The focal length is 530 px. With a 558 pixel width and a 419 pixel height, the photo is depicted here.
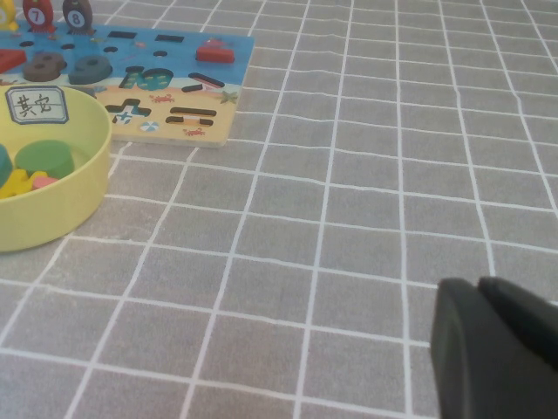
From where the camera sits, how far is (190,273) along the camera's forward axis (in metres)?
0.285

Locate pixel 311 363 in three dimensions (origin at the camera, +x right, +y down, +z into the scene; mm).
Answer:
(18, 69, 246)

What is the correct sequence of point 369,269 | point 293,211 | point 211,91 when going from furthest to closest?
point 211,91, point 293,211, point 369,269

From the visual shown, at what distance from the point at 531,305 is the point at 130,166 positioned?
297 mm

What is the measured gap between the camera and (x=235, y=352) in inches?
9.82

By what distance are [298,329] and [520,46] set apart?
0.392 m

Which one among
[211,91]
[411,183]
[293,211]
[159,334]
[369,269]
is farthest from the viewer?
[211,91]

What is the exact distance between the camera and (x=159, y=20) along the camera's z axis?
52.8cm

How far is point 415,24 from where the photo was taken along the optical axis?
1.749 ft

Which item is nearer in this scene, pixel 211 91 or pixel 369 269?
pixel 369 269

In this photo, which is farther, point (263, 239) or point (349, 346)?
point (263, 239)

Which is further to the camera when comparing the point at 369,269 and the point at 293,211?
the point at 293,211

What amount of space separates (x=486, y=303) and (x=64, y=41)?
47.4 cm

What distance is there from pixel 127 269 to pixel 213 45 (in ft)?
0.852

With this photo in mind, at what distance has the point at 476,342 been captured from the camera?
0.086m

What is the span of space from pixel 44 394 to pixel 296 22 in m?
0.424

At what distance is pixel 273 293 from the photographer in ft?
0.905

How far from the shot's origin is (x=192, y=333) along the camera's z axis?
25.7 centimetres

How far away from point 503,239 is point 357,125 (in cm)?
13.9

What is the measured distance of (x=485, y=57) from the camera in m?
0.484

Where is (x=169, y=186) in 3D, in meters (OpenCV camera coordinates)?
(-0.066, -0.019, 0.340)

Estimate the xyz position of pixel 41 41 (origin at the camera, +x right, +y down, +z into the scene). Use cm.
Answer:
(-20.7, -15.7, 47.8)

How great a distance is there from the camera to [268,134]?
0.386 m
